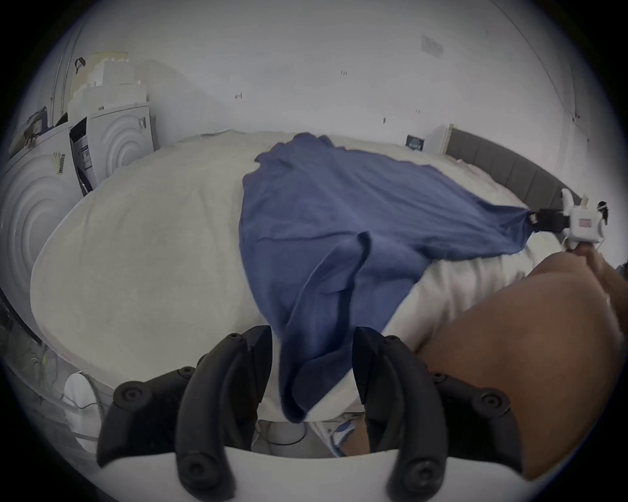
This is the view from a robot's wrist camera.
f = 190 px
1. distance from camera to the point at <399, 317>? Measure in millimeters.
Estimated at 142 mm.
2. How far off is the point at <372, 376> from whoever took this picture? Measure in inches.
3 in.
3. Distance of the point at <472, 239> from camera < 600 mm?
yes
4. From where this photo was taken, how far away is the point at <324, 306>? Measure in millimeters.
151 mm, roughly.
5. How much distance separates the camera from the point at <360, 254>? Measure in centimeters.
It's about 19 cm away.
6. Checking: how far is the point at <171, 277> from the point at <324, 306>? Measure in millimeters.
142 mm or so.
